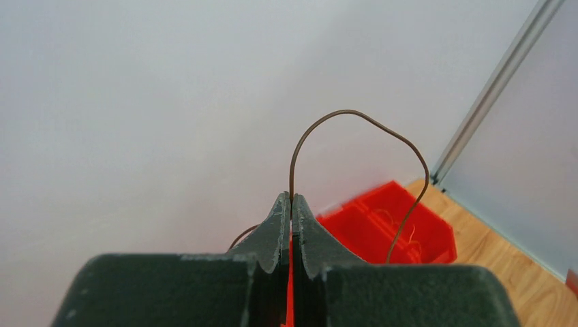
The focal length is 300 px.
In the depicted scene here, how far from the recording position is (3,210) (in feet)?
0.623

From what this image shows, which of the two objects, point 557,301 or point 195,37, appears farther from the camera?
point 557,301

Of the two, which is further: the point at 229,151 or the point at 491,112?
the point at 491,112

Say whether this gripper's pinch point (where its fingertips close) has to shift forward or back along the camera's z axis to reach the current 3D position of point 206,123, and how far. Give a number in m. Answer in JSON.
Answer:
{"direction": "forward", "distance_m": 0.099}

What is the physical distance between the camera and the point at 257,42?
23.3 cm

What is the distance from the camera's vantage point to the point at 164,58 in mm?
196

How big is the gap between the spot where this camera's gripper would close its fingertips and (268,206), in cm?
24.5

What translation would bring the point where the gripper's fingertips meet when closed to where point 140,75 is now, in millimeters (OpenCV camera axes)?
(-100, -77, 44)

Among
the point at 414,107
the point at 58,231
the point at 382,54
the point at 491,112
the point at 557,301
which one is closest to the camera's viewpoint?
the point at 58,231

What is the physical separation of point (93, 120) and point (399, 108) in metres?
0.398

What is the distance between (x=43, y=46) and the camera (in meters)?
0.154

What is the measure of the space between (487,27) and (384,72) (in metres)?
0.251

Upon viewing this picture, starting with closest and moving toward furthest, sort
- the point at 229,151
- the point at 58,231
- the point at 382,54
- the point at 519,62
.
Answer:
the point at 58,231 < the point at 229,151 < the point at 382,54 < the point at 519,62

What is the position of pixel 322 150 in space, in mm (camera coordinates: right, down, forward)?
(37, -20, 389)

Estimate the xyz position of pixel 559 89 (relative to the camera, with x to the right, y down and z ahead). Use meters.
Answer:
(0.511, -0.148, 0.562)

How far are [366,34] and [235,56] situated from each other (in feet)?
0.504

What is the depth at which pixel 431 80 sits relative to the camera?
0.463 metres

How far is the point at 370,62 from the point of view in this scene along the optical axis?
0.337 metres

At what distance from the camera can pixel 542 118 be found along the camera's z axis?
59.6 centimetres

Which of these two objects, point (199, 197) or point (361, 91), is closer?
point (199, 197)

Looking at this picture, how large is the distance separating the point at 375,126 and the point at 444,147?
38.7 centimetres

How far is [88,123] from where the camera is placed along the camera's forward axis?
0.625 feet

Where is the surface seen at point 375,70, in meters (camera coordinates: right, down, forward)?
(0.098, -0.115, 0.353)

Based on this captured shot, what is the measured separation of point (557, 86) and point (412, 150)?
0.297 meters

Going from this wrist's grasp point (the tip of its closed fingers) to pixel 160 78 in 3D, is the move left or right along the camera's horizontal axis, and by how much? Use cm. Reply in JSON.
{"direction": "left", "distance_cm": 9.1}

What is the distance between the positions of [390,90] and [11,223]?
1.340 feet

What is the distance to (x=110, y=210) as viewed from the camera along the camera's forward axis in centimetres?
24.1
